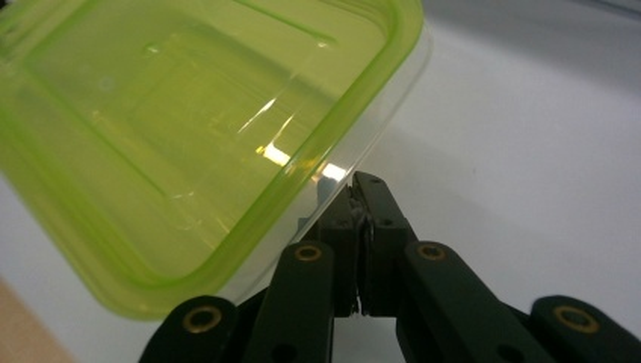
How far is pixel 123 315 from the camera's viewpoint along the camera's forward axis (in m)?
0.12

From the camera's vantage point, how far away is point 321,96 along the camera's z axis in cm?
15.9

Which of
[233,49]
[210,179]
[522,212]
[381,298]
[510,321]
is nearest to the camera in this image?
[510,321]

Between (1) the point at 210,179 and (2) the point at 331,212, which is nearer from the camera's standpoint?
(2) the point at 331,212

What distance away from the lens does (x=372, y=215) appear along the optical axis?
0.265 feet

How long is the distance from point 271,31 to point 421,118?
0.09m

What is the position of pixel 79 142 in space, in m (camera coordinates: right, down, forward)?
(-0.126, -0.020, 0.172)

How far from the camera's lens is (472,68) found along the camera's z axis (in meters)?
0.15

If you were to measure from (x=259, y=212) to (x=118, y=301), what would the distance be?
62 millimetres

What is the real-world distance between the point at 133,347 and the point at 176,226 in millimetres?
47

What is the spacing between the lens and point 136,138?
16.8 cm

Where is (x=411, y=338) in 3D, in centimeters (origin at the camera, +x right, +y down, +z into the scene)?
(1.9, 3.2, 6.8)

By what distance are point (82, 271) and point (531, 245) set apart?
0.18m

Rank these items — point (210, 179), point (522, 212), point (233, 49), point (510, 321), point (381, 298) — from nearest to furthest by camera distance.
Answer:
point (510, 321) < point (381, 298) < point (522, 212) < point (210, 179) < point (233, 49)

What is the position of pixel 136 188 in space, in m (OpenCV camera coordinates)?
(-0.088, 0.003, 0.157)

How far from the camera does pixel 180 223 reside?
0.14m

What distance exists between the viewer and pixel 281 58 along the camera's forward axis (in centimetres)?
16.9

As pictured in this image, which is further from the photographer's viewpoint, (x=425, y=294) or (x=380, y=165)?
(x=380, y=165)

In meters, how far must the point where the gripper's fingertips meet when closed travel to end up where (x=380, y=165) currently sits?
0.03

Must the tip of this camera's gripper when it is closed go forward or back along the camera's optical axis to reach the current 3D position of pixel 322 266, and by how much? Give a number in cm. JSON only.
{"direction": "back", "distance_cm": 4.5}

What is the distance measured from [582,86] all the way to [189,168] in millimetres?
177

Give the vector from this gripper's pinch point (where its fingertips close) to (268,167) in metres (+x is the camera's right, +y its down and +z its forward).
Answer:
(-0.032, -0.013, 0.036)

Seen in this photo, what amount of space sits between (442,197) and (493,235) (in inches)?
0.91

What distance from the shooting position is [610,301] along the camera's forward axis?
11.0 centimetres

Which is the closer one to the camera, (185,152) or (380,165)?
(380,165)

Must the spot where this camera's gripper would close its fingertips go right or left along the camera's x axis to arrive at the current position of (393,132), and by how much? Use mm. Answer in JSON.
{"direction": "right", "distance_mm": 23}

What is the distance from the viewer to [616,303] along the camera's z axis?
110 millimetres
